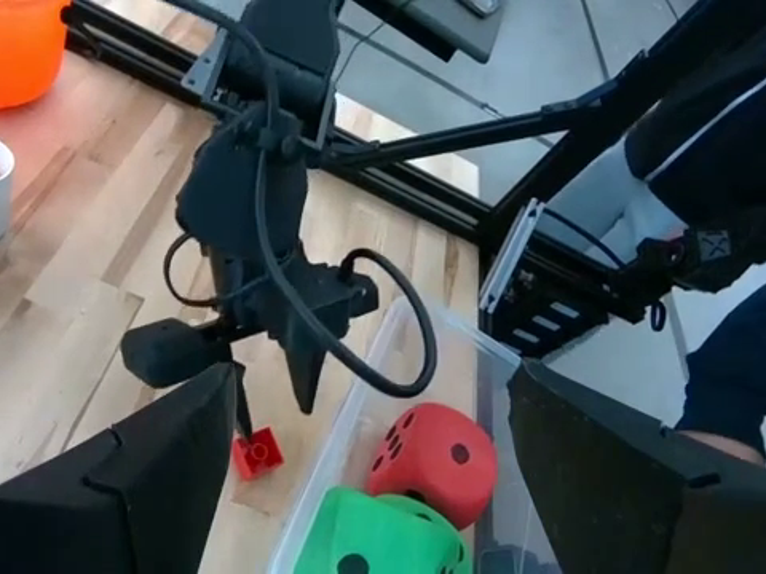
What forward advance puts the fingertips level with the green die near column 371, row 539 in metres? Just the number.

0.128

What forward advance puts the fingertips level with the red block near column 434, row 464 in metres? Just the number.

0.238

If I wanted my jaws lined up with the red block near column 434, row 464, how far would I slide sideways in metres? Just the number. Use signs: + is left.

-0.076

Looking at the wrist camera feed, what's the up/down separation between the green die near column 371, row 539 and the gripper's pointing line in metres? Just the number. Count down as positive.

+0.175

As seen by the hand camera, should the hand move up or down to line up on the red block near column 434, row 464?

down

